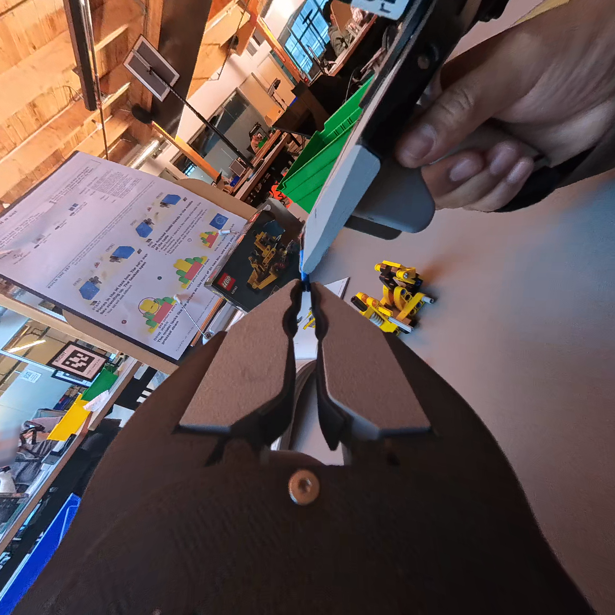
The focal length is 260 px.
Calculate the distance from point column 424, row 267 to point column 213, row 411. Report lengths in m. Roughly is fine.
Approx. 0.24 meters
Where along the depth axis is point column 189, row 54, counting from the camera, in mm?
Approx. 4320 millimeters
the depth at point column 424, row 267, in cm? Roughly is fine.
Approx. 25 centimeters
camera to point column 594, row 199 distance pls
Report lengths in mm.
Approx. 176 millimeters
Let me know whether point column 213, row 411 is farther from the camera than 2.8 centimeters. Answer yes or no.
Yes
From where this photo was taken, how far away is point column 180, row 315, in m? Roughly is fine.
Approx. 0.42 meters
